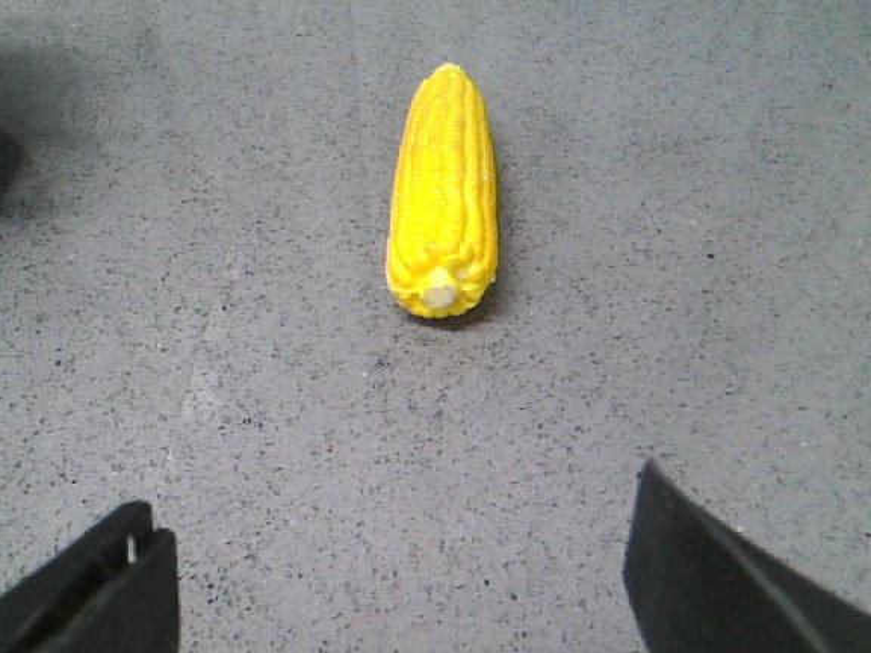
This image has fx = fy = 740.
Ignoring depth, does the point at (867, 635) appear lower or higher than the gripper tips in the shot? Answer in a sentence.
In the shot, the point at (867, 635) appears lower than the gripper tips.

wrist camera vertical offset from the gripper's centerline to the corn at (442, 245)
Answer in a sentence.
The up/down offset of the corn at (442, 245) from the tool axis, in the tool frame, is 0.1 cm up.

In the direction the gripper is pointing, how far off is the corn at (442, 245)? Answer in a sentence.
Projected onto the approach axis, the distance from the fingertips to the corn at (442, 245) comes to 20.6 cm.

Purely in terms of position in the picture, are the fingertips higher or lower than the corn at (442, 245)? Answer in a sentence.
The fingertips are lower in the picture.

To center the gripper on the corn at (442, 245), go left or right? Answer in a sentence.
To grasp the corn at (442, 245), the jaws have to slide right.

